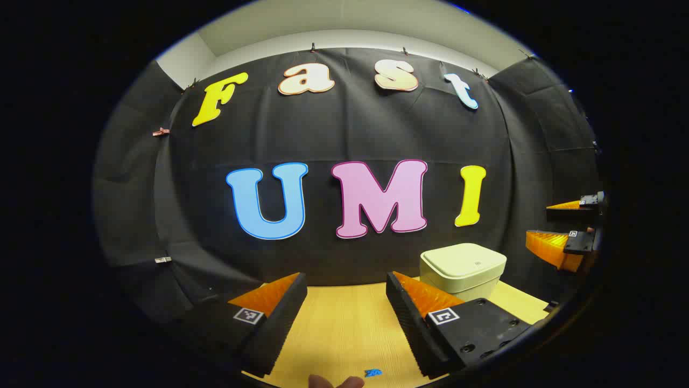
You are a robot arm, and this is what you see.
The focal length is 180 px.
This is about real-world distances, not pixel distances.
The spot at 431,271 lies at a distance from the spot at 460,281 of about 9.5 cm.
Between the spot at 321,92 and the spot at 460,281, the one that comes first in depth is the spot at 460,281.
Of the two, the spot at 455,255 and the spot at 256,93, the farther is the spot at 256,93.
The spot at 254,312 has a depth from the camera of 6.5 cm.
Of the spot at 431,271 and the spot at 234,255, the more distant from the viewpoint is the spot at 234,255.
